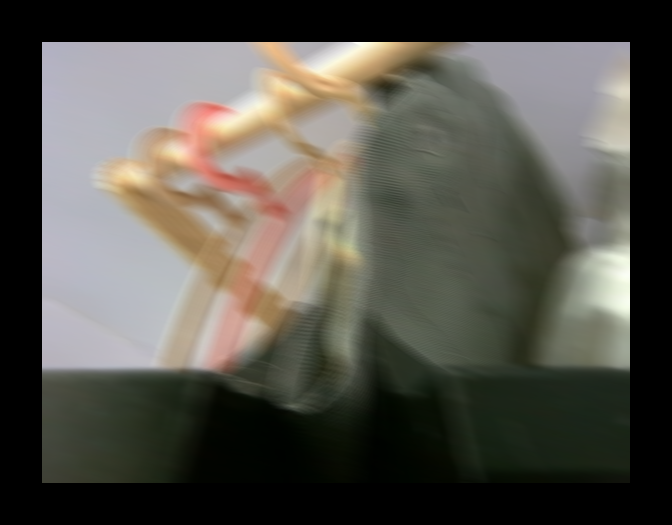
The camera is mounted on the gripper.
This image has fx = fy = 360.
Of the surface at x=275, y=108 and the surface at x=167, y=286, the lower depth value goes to the surface at x=275, y=108.
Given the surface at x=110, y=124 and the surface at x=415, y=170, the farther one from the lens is the surface at x=110, y=124.
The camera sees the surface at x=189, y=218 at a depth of 43.9 cm.
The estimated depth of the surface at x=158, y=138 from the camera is 33.7 cm.
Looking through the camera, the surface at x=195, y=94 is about 52.0 cm away.
